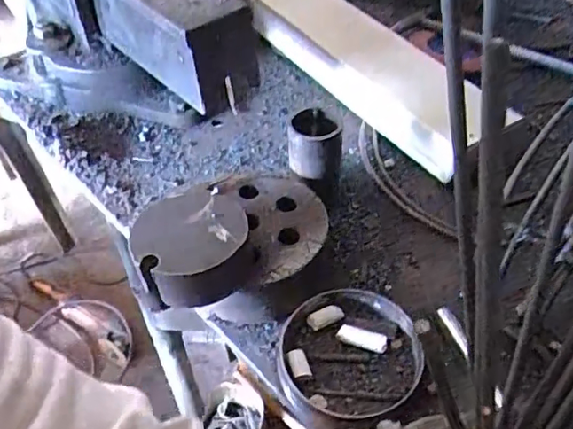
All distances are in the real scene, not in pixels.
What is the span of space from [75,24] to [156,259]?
29.9cm

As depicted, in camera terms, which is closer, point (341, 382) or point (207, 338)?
point (341, 382)

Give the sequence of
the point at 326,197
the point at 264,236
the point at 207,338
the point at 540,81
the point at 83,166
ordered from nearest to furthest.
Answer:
the point at 264,236 < the point at 326,197 < the point at 83,166 < the point at 540,81 < the point at 207,338

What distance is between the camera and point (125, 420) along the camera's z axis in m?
0.24

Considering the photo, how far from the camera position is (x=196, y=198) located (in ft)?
1.24

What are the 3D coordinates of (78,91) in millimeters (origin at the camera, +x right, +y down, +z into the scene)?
(-199, -118, 550)

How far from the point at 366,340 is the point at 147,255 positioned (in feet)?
0.50

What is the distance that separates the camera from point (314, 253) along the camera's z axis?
389 mm

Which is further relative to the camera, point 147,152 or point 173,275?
point 147,152

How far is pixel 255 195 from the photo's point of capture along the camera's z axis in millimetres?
421

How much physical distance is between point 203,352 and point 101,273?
45.9 centimetres

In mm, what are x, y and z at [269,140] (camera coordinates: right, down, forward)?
(-16, -69, 536)

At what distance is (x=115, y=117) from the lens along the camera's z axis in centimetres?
55.0

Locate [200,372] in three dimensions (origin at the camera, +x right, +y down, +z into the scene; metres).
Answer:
(-0.194, 0.358, 1.301)

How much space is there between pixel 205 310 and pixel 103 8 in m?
0.29

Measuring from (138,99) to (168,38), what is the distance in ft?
0.44

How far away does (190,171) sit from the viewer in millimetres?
512

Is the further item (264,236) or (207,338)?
(207,338)

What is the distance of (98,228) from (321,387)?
4.730 ft

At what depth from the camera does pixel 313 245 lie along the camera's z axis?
390mm

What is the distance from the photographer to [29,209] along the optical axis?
1.86 metres

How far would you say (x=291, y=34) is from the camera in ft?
1.95

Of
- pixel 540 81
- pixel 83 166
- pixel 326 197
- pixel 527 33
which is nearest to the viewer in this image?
pixel 326 197
